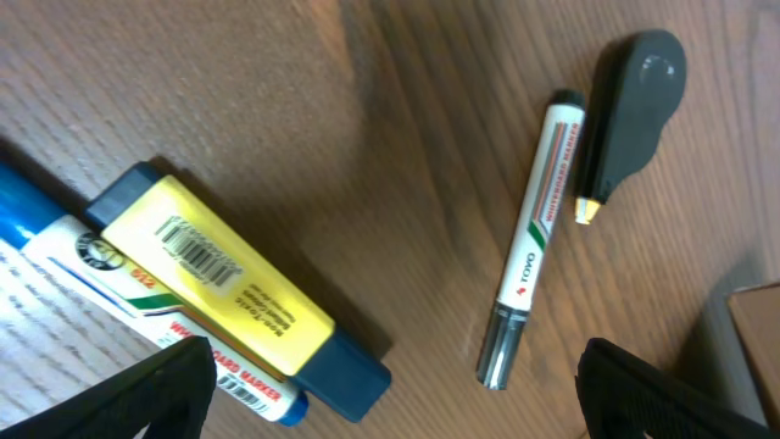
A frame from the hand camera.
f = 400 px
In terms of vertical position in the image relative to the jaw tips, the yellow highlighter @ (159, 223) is further up.
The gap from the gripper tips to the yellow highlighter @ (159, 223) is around 0.079 m.
